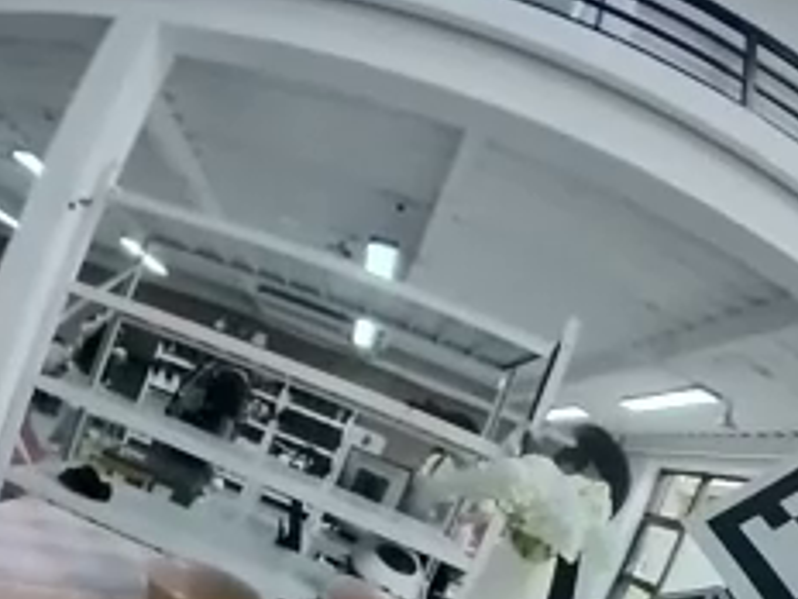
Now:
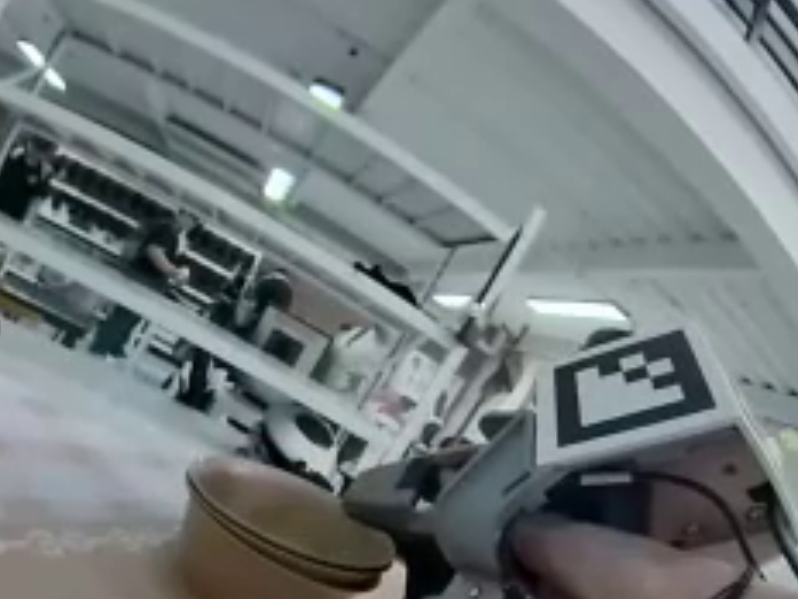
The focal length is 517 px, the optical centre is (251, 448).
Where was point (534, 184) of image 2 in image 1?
[589, 288]
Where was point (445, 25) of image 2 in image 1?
[466, 170]
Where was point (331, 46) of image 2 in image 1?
[380, 206]
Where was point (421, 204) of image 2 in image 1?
[468, 337]
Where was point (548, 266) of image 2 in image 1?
[630, 365]
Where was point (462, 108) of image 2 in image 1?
[507, 235]
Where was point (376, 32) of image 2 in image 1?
[414, 186]
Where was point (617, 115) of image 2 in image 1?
[644, 207]
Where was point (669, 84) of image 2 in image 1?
[671, 168]
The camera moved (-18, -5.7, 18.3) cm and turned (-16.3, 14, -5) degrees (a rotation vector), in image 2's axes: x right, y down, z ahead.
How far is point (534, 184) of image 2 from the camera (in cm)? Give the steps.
In image 1: (589, 288)
Lens distortion: too large to triangulate
Depth ≈ 292.3 cm
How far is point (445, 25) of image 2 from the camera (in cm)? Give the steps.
In image 1: (466, 170)
Lens distortion: too large to triangulate
Depth ≈ 182.1 cm
